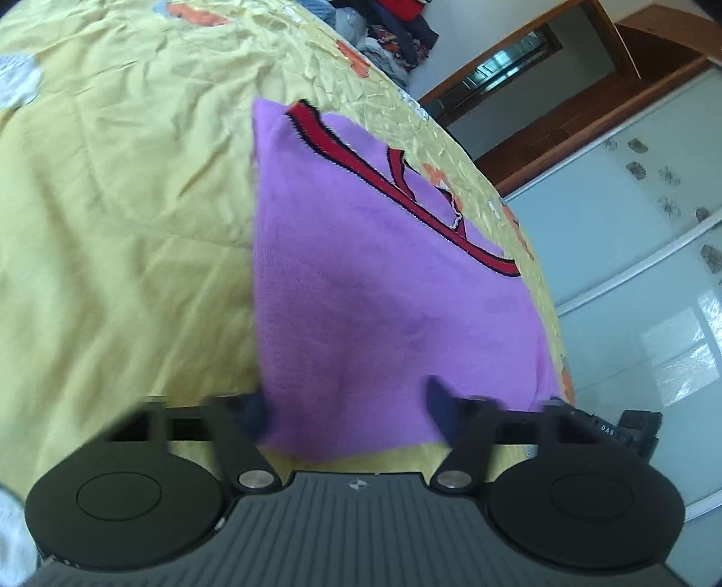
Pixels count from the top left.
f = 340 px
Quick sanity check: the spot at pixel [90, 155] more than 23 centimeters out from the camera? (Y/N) N
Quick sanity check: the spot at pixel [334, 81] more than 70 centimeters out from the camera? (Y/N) N
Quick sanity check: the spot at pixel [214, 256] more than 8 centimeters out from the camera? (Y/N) Y
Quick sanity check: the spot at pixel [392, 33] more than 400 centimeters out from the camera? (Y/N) N
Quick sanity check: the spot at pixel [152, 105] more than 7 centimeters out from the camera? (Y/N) Y
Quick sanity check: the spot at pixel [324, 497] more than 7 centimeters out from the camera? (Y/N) N
